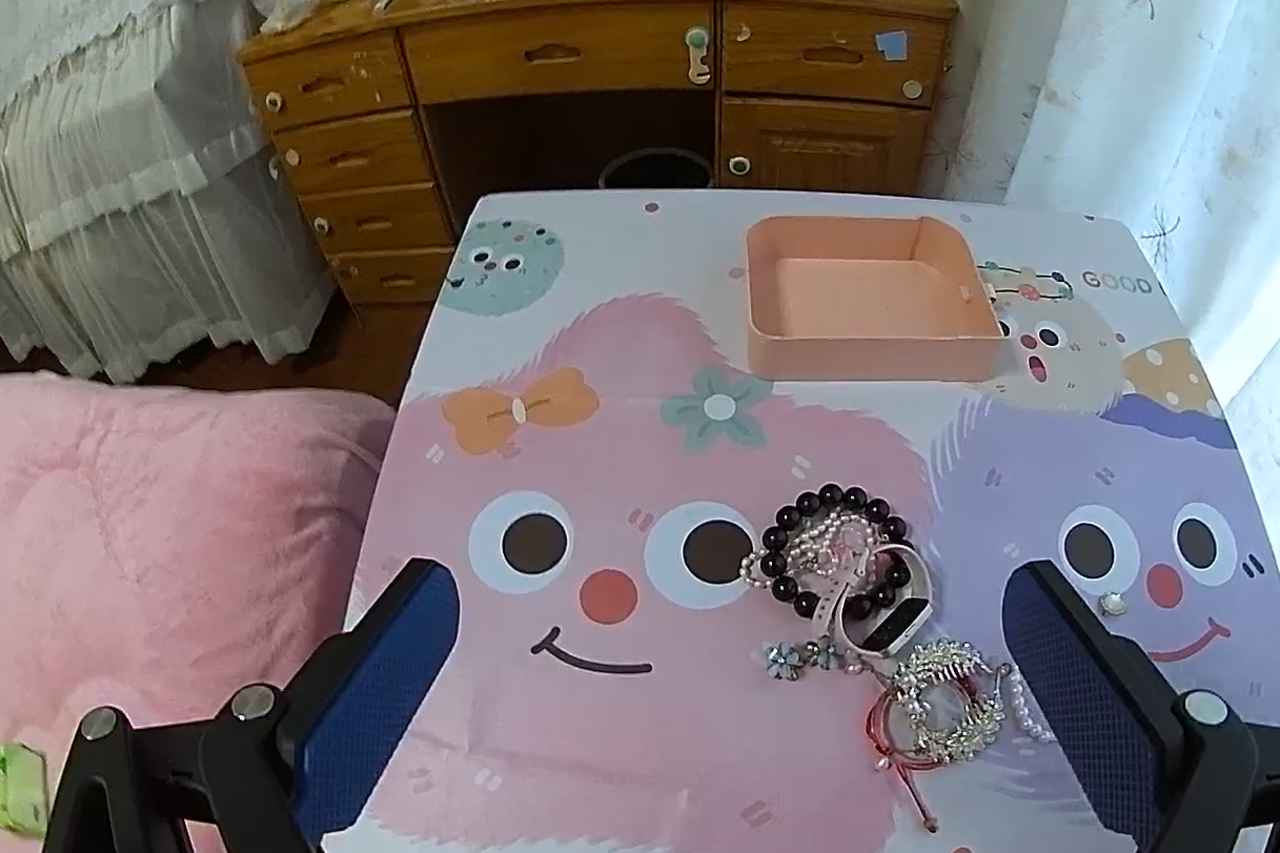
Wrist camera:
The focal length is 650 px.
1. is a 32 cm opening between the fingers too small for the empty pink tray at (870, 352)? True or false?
False.
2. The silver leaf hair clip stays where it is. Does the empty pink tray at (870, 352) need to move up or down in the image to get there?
Down.
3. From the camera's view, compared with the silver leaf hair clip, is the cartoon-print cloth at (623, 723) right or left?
Left.
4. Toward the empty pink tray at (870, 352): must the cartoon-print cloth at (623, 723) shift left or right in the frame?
Right.
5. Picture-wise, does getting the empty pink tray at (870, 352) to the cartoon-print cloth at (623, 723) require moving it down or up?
Down.
